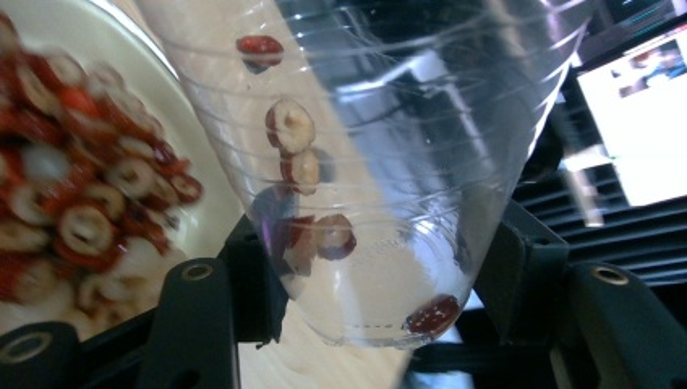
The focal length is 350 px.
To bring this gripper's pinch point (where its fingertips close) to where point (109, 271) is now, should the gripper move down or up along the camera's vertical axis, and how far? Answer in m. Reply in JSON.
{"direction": "down", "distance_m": 0.020}

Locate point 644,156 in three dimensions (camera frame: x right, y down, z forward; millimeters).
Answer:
(1330, -167, 1543)

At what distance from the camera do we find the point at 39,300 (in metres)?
0.112

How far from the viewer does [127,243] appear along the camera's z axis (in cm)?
12.5

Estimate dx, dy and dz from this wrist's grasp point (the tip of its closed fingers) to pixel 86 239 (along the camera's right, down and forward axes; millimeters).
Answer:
(-93, 8, 2)

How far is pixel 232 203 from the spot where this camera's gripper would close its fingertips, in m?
0.080

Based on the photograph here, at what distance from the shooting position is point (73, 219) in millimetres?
112

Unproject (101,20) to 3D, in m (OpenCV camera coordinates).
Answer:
(-0.097, -0.070, 0.141)

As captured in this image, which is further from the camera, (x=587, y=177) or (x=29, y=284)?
(x=587, y=177)

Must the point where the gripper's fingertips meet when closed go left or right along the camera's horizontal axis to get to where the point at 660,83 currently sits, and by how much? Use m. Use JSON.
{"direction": "right", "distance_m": 1.298}

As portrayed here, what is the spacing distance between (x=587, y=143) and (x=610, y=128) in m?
0.136

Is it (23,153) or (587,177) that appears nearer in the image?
(23,153)

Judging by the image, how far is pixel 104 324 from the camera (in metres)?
0.123

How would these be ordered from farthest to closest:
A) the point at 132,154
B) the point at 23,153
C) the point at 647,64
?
the point at 647,64 > the point at 132,154 > the point at 23,153

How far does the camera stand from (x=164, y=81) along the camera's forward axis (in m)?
0.157

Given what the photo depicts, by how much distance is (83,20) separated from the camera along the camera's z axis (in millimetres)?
139

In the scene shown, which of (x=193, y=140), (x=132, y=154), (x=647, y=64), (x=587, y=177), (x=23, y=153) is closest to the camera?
(x=23, y=153)

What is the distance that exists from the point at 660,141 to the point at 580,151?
1.131 feet

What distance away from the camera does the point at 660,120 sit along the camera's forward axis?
4.847 feet

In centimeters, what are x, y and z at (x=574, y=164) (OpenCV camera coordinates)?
(100.4, -12.9, 151.8)

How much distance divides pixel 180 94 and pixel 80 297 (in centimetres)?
9.2

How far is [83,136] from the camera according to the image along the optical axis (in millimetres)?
112

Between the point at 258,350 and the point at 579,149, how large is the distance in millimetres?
1670

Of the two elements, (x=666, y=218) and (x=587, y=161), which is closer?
(x=587, y=161)

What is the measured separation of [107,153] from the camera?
119 mm

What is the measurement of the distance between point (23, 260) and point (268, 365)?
21.8cm

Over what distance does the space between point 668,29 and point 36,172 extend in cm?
202.2
